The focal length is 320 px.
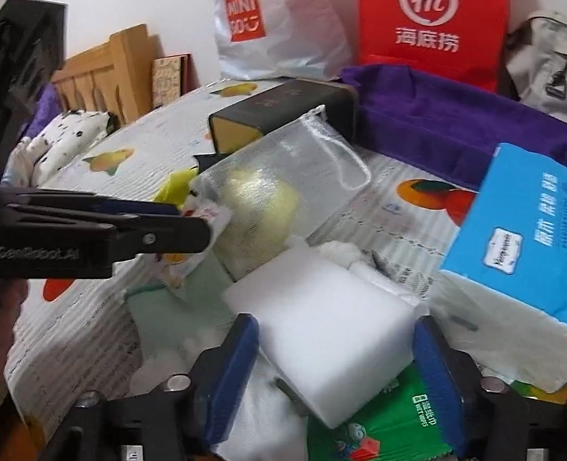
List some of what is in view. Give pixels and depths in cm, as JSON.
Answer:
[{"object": "wooden chair", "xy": [115, 67], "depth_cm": 83.7}, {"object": "white foam block", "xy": [324, 328], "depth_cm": 11.8}]

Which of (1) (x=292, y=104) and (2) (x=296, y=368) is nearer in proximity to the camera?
(2) (x=296, y=368)

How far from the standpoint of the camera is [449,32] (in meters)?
0.35

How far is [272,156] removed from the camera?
21.6 centimetres

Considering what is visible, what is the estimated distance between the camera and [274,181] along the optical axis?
0.21m

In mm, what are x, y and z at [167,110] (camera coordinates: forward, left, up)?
(480, 196, 195)

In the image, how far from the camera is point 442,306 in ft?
0.43

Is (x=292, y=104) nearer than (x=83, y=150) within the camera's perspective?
Yes

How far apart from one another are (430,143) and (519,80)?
0.865 ft

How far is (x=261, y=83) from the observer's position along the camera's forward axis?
518mm

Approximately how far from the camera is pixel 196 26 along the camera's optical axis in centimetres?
73.7

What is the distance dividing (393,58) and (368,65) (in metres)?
0.05

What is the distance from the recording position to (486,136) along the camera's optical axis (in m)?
0.31

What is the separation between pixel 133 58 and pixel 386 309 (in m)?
1.02

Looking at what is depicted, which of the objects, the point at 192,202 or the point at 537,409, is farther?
the point at 192,202

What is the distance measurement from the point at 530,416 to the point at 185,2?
39.55 inches

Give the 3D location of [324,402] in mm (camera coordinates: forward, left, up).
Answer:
(100, -12, -60)

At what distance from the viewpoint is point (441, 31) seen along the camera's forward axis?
0.36 meters
